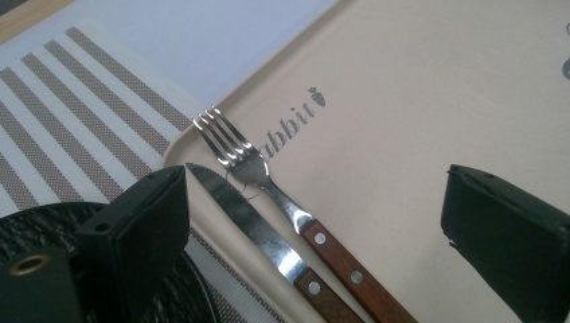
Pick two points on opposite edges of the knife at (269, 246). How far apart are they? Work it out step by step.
Physical size ~ 1.3 cm
Edge pixels: (263, 253), (280, 237)
Size in the image = sqrt((280 - 263)**2 + (253 - 237)**2) = 23 px
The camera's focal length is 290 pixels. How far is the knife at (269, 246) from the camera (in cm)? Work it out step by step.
Distance from the camera = focal length * physical size / size in the image = 290 * 1.3 / 23 = 16.4 cm
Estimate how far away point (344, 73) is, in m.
0.229
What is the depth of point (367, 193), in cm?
18.3
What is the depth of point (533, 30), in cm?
23.5
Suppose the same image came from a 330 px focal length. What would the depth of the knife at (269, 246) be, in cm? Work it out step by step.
Distance from the camera = focal length * physical size / size in the image = 330 * 1.3 / 23 = 18.7 cm
